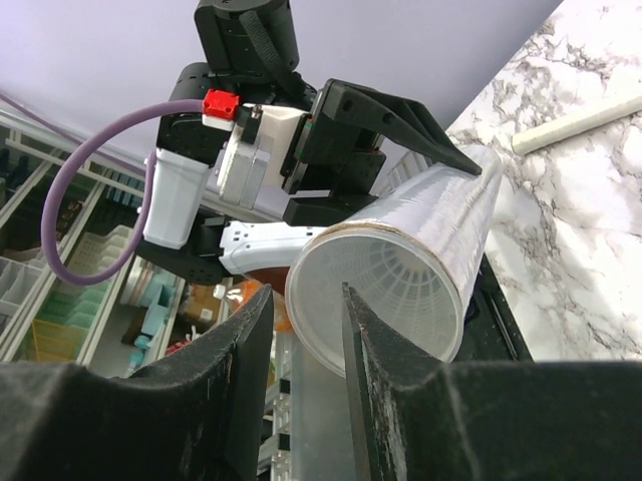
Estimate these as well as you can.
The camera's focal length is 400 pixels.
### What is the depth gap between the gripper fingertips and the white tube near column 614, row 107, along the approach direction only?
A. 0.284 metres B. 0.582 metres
A.

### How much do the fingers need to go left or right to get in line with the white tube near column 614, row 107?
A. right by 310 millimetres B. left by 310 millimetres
A.

